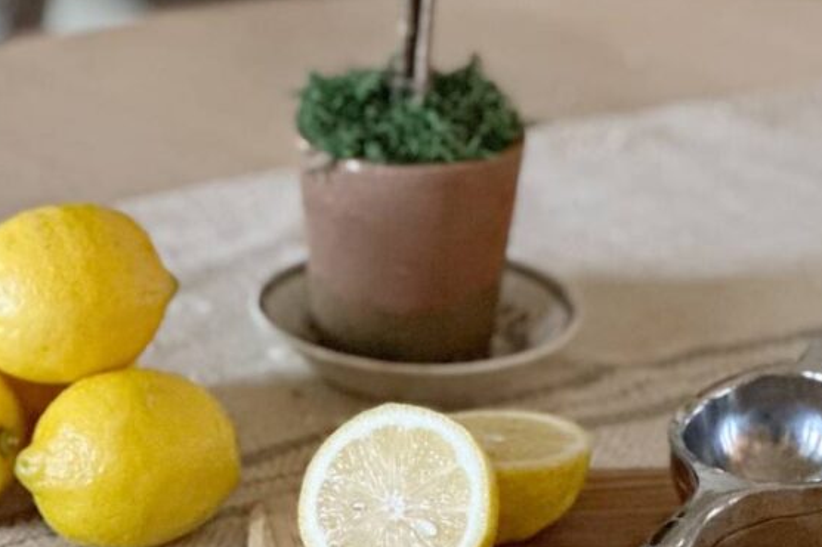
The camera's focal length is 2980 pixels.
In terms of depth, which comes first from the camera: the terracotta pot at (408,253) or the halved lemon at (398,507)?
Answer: Should be the halved lemon.
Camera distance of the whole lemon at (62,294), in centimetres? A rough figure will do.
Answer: The whole lemon at (62,294) sits about 99 centimetres away.
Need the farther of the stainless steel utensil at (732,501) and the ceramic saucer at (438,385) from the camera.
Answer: My answer is the ceramic saucer.
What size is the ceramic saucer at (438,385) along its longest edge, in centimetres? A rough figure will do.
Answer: Estimated 12 centimetres.
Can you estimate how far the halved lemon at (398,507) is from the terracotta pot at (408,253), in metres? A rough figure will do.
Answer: Around 0.18 metres, point to point.
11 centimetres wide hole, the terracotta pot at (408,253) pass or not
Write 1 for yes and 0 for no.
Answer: 1
